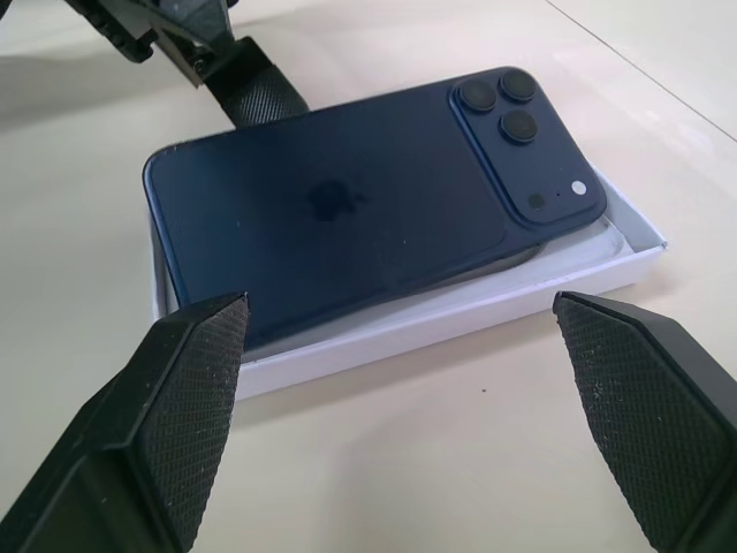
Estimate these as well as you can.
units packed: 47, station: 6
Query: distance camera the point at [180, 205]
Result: Approx. 160 mm.
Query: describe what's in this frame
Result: A dark blue phone lies back side up across an open white box, with black gripper jaws in the foreground and another black gripper-like part reaching in at the top left.
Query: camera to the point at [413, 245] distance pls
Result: Approx. 166 mm.
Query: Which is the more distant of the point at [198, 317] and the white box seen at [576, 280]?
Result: The white box seen at [576, 280].
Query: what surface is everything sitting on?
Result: a plain, pale off-white tabletop
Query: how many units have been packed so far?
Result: 47 units have been packed.
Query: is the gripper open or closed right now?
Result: The gripper is open, with its two jaws wide apart.
